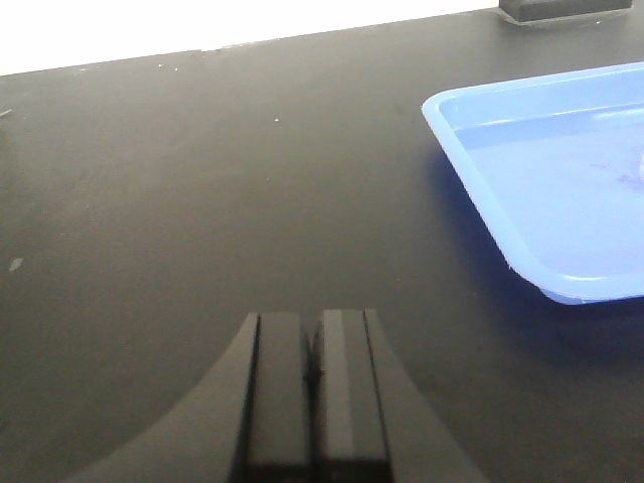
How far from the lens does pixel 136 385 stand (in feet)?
0.86

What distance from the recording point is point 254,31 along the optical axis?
2.448 ft

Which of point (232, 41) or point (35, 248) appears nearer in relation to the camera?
point (35, 248)

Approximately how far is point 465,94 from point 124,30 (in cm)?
54.2

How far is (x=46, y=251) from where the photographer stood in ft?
1.23

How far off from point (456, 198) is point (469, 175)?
0.106 ft

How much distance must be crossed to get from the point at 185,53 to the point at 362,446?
0.75 meters

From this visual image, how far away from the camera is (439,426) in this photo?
0.244 ft

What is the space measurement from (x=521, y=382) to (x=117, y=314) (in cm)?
23.1

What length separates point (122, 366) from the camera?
27.4 centimetres

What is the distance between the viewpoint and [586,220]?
1.055 ft

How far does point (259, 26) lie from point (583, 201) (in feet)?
1.83

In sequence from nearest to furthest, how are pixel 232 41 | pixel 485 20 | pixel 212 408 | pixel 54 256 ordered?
pixel 212 408 < pixel 54 256 < pixel 485 20 < pixel 232 41

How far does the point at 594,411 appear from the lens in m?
0.22

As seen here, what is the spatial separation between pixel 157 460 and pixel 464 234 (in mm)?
288

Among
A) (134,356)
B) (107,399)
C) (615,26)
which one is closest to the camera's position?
(107,399)

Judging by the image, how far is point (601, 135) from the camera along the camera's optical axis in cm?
40.2

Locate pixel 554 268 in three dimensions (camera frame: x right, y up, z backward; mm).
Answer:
(143, -28, -295)

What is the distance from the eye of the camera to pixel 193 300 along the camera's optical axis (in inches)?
12.24

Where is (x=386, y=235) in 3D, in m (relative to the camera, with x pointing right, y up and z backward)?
(0.051, -0.011, -0.337)

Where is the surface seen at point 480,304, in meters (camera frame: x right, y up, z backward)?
(0.094, -0.047, -0.278)

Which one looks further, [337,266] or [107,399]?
[337,266]

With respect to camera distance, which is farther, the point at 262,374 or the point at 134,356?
the point at 134,356
